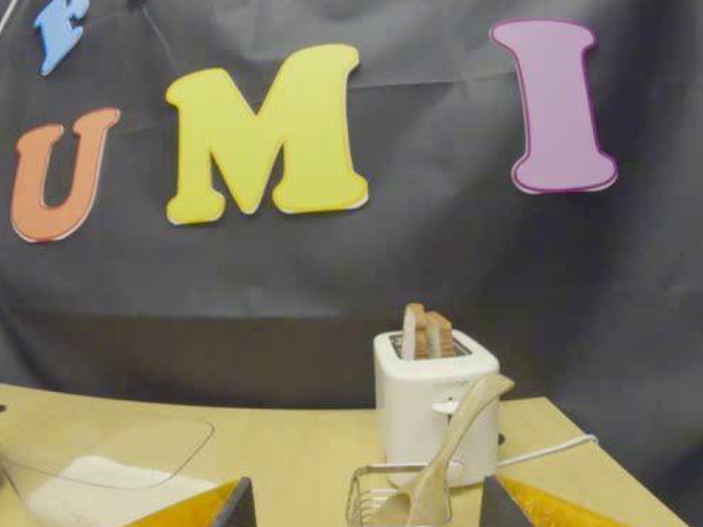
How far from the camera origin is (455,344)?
553 mm

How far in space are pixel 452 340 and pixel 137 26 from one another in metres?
0.96

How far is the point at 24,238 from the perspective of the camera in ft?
2.76

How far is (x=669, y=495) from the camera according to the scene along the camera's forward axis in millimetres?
517

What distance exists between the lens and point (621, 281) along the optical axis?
594 mm

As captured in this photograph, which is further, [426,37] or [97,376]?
[97,376]

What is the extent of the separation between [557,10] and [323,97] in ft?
1.35

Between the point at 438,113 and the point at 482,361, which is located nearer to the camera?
the point at 482,361

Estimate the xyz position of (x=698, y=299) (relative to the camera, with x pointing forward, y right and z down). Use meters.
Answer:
(0.543, 0.510, 0.041)

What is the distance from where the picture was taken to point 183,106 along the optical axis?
0.76 metres

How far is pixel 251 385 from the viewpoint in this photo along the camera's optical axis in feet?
2.38

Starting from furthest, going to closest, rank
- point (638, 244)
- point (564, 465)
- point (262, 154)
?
1. point (262, 154)
2. point (638, 244)
3. point (564, 465)

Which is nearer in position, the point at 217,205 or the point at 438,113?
the point at 438,113

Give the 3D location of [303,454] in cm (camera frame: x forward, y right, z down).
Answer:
(54.2, -6.2, 27.3)

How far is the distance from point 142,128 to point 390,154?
48.4 centimetres

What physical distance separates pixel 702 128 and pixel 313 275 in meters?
0.66

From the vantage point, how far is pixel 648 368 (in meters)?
0.57

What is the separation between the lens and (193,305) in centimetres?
73.7

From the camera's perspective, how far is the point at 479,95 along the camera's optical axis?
0.61 metres

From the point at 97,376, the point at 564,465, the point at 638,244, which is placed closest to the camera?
the point at 564,465

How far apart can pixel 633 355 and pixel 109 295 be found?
0.90 m

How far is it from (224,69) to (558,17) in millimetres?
563

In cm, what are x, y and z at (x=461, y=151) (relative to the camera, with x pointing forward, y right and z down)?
(62.0, 15.2, -18.0)
